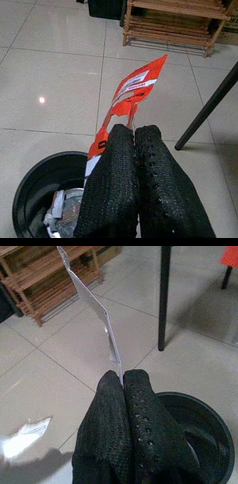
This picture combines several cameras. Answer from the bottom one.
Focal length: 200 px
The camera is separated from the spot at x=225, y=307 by 101.1 cm.
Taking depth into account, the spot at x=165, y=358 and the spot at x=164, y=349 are 4.9 cm apart.
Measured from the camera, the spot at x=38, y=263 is 109.6 cm away.
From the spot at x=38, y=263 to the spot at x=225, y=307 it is 100.9 cm.
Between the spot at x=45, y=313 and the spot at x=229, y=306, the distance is 99.3 cm.
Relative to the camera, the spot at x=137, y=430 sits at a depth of 6.1 cm.
